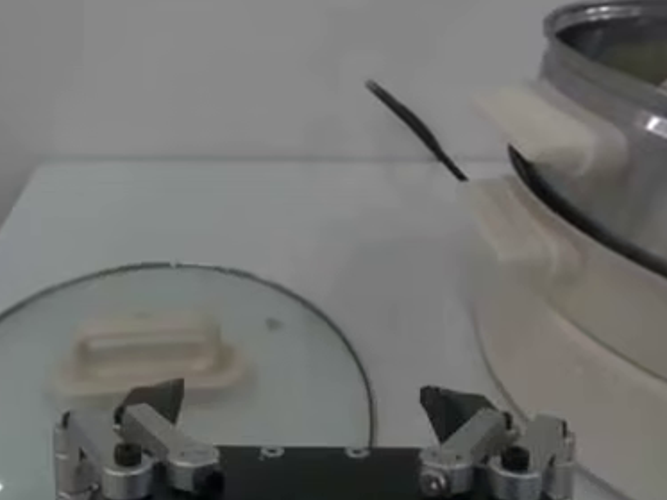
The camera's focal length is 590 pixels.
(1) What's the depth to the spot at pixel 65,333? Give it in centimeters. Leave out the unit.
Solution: 39.7
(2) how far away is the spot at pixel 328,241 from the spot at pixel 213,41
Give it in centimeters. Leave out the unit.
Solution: 23.4
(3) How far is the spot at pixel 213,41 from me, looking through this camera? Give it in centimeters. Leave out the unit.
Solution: 58.0
